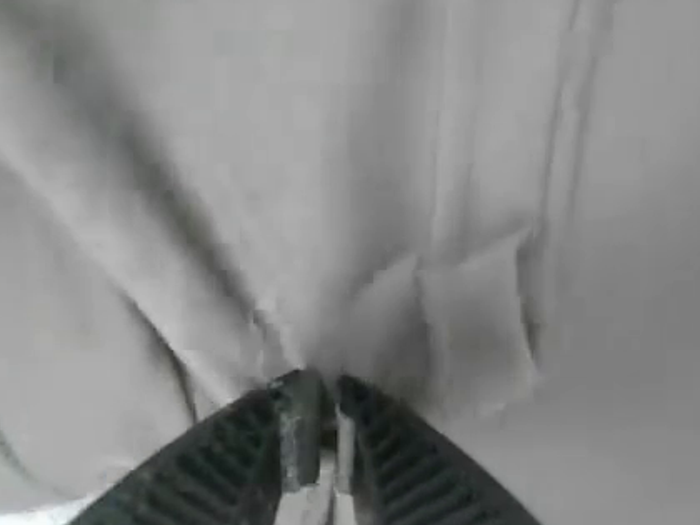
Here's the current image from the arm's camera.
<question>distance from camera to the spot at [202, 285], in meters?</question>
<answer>0.135</answer>
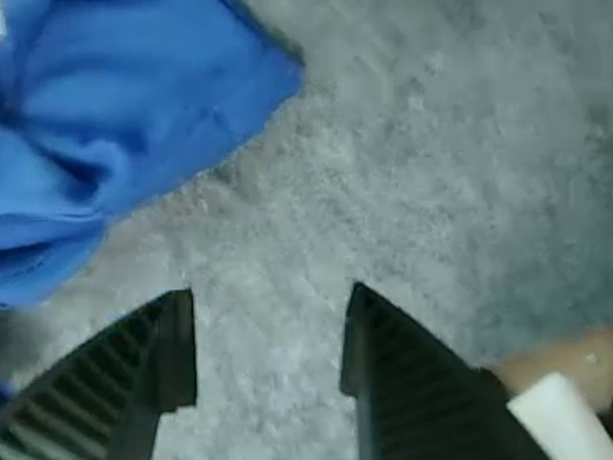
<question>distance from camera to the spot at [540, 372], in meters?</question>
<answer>0.229</answer>
